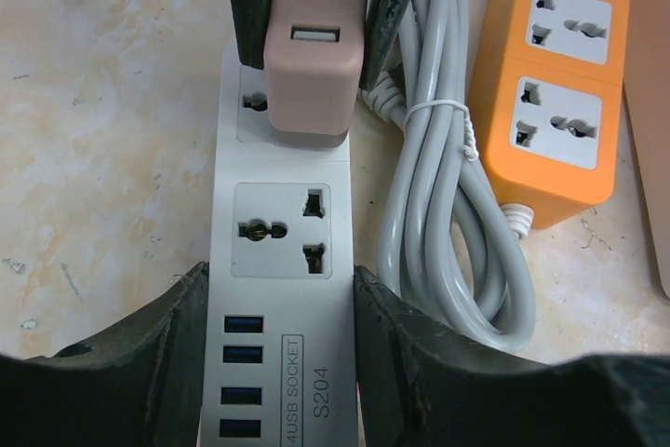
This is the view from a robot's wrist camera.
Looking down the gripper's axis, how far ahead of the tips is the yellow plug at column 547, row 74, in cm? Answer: 6.8 centimetres.
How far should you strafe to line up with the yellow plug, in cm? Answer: Right by 10.7 centimetres.
